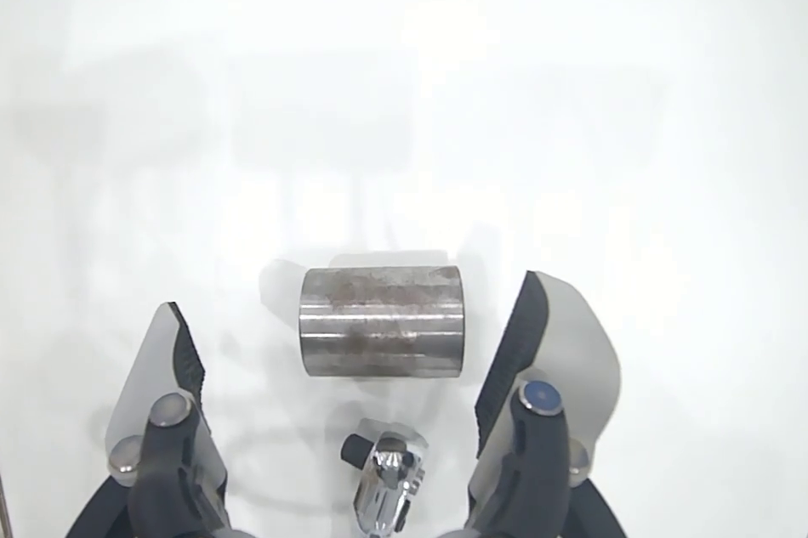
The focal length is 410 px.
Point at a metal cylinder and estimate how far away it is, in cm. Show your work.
Pixel: (398, 319)
Opposite edges: (298, 321), (463, 321)
Apparent span = 463 - 298 = 165 px
Actual span ≈ 5.0 cm
Distance = focal length × actual span / apparent span = 410 × 5.0 / 165 = 12.4 cm
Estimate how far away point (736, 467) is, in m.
0.16
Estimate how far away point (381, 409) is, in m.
0.17
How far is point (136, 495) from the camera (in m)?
0.07
